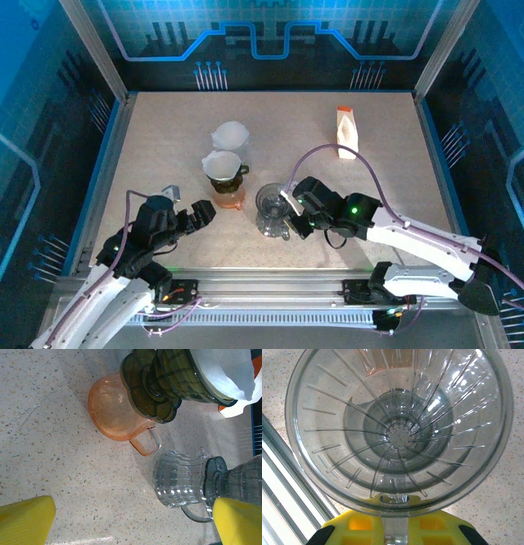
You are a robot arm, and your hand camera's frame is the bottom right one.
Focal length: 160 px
The surface at 344,525 and the surface at 290,465 sit about 25 centimeters from each other.
The direct distance between the surface at 307,492 and the surface at 420,518 works out to 23 centimeters.
The camera sees the surface at 517,357 at a depth of 25 centimeters.
